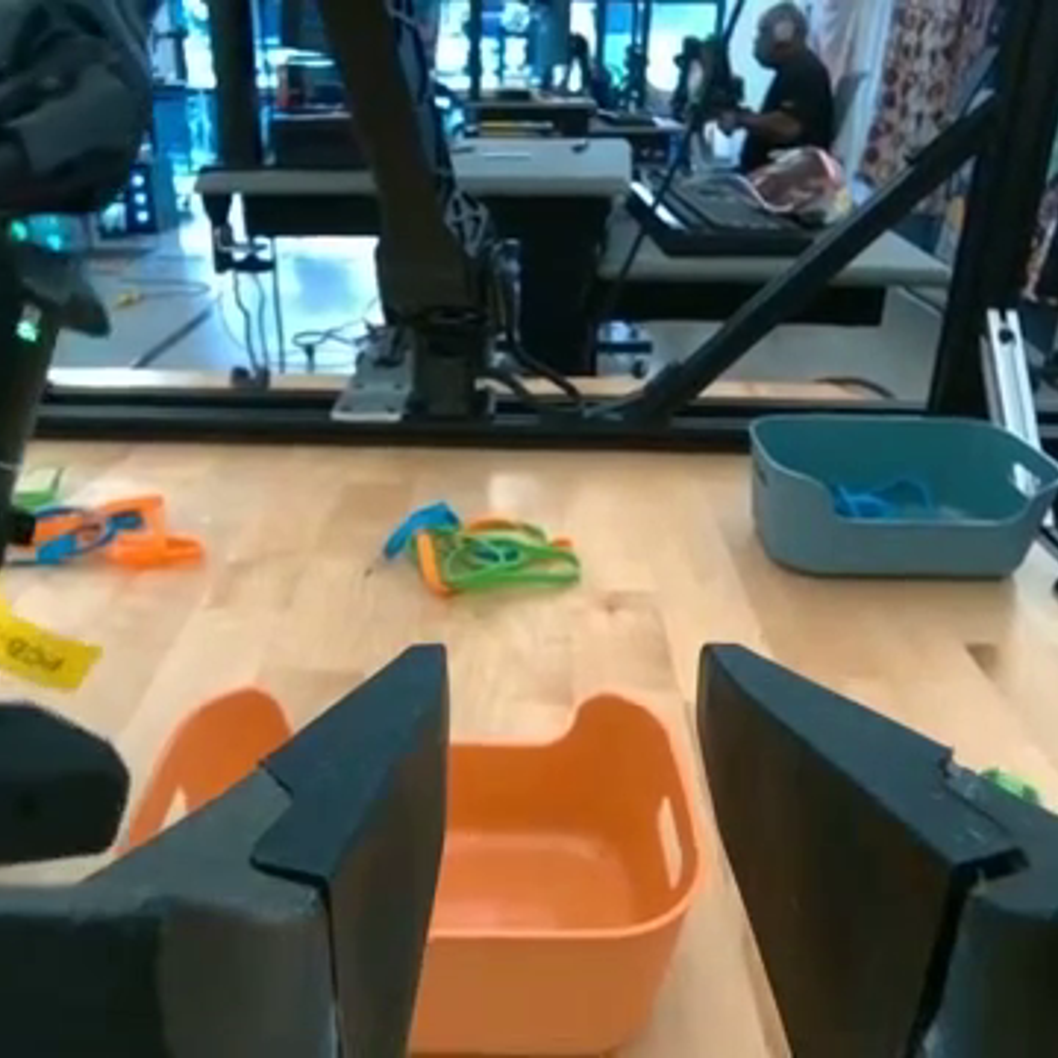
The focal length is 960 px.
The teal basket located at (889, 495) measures 151 mm across.
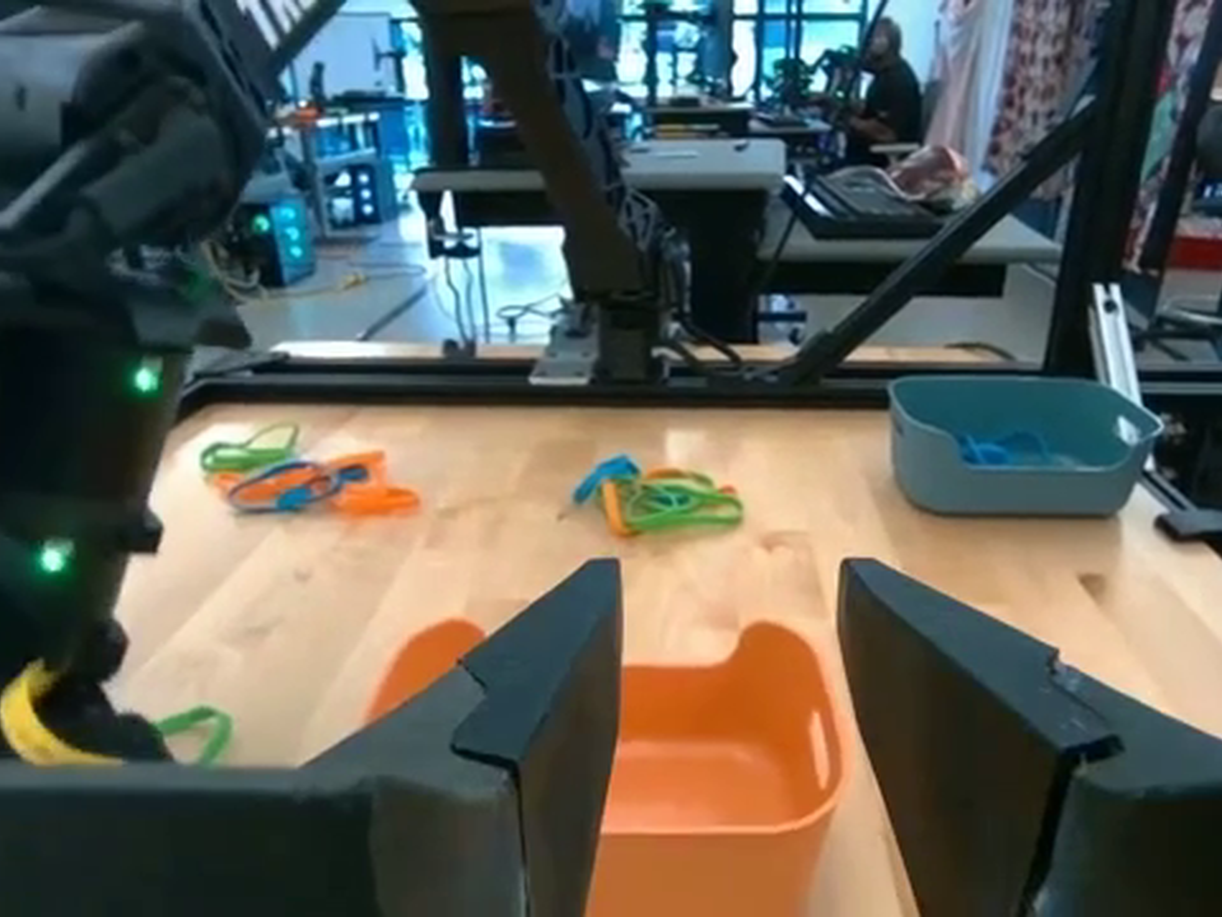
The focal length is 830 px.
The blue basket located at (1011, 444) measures 150 mm across.
